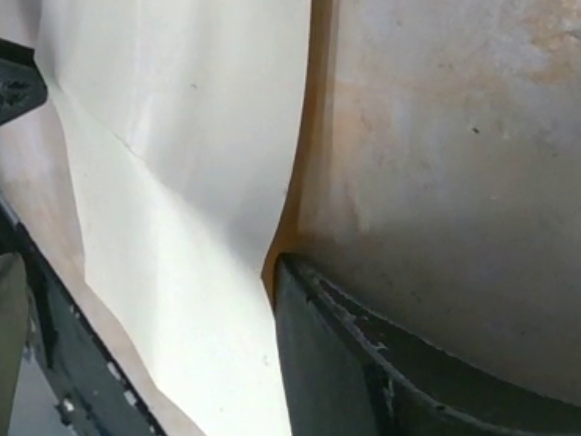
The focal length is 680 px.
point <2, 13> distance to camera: 274 millimetres
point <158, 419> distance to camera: 278 millimetres
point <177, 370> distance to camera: 236 millimetres
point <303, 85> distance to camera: 128 millimetres
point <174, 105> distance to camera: 172 millimetres
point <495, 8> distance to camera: 91 millimetres
